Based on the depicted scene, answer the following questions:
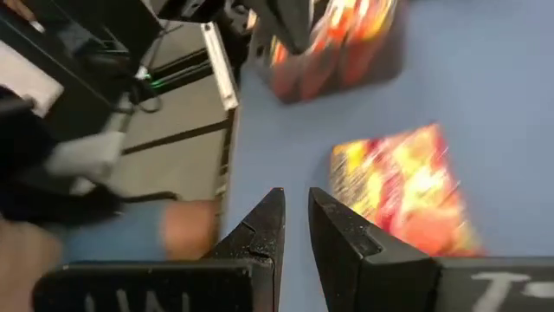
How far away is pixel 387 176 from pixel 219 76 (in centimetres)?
31.9

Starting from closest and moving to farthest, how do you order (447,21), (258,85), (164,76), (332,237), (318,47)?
(332,237)
(318,47)
(447,21)
(258,85)
(164,76)

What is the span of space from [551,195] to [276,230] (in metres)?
0.279

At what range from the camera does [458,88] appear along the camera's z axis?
0.314 m

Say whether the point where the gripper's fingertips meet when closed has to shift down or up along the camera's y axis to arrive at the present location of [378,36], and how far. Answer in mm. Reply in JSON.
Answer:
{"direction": "up", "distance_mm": 145}

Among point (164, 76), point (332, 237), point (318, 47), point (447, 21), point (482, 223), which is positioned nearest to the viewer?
point (332, 237)

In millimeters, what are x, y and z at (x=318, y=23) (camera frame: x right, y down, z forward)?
(48, -144, 311)

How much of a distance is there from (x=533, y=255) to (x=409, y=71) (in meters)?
0.231

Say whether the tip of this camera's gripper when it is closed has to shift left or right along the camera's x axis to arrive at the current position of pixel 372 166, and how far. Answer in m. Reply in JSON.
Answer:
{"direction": "right", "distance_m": 0.082}

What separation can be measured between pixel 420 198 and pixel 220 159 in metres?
0.272

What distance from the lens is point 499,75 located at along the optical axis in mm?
301

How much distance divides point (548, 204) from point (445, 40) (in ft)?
0.739

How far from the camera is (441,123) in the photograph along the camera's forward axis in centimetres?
30.1

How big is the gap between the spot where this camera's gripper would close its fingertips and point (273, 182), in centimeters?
24.5

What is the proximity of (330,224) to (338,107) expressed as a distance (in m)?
0.312

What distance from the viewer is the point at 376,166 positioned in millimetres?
265

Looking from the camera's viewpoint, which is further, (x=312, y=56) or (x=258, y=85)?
(x=258, y=85)

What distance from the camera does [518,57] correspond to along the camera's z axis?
0.990 feet

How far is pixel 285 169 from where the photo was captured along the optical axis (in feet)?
1.168

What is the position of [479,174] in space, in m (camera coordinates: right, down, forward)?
(0.191, 0.020, 0.261)

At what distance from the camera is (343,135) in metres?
0.345

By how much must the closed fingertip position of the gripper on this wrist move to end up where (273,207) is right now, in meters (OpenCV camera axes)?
(-0.011, -0.002, -0.024)

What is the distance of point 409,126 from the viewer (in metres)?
0.315

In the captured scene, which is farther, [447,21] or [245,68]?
[245,68]

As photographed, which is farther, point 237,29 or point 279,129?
point 237,29

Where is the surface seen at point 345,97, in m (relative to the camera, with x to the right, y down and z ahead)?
(0.094, -0.075, 0.374)

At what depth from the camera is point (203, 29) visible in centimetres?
46.4
